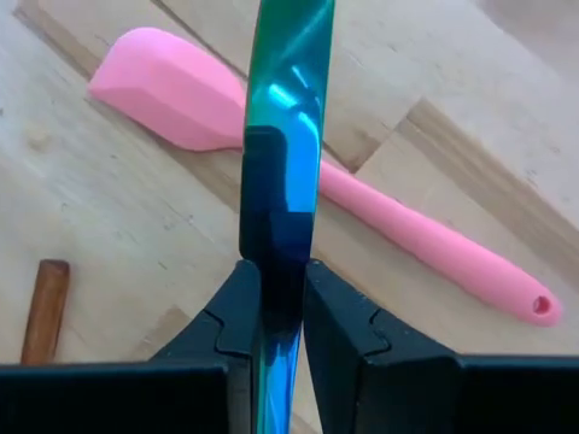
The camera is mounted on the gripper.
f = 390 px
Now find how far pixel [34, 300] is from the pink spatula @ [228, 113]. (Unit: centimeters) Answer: 10.8 centimeters
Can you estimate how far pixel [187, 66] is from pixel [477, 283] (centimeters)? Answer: 14.4 centimeters
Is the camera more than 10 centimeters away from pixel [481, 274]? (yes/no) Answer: Yes
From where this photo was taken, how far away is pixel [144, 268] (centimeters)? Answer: 15.5 centimeters
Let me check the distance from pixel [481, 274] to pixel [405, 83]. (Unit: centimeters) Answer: 8.2 centimeters
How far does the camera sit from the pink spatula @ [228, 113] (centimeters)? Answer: 15.6 centimeters
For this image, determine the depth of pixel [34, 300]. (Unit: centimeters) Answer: 14.8 centimeters
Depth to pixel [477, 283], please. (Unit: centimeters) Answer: 16.2 centimeters
